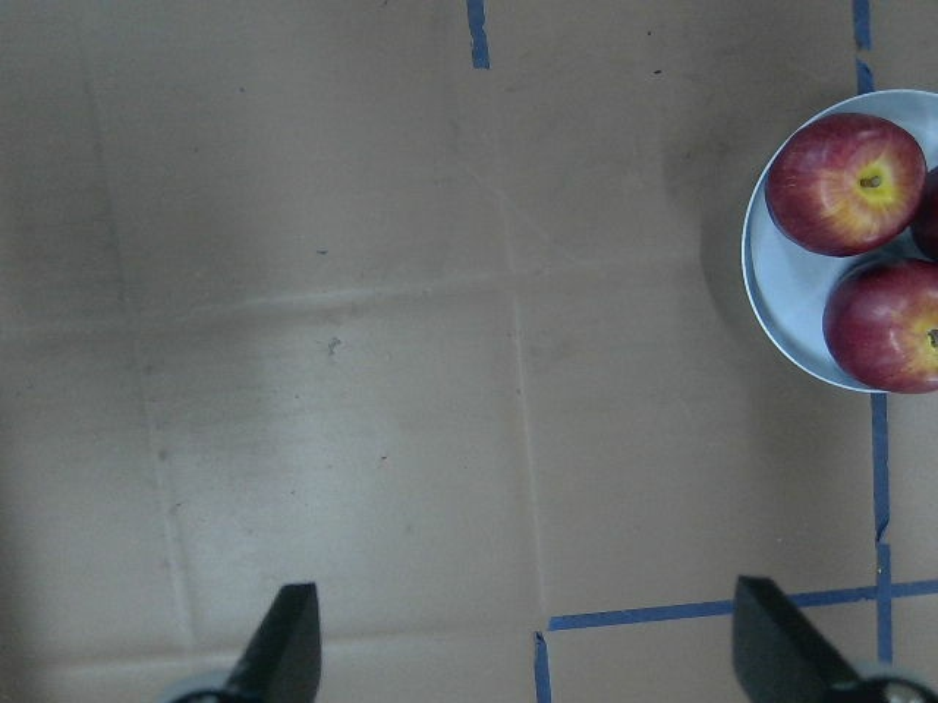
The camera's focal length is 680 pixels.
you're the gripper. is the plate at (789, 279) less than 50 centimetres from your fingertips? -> yes
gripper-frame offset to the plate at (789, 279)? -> right 18.7 centimetres, up 7.7 centimetres, forward 28.4 centimetres
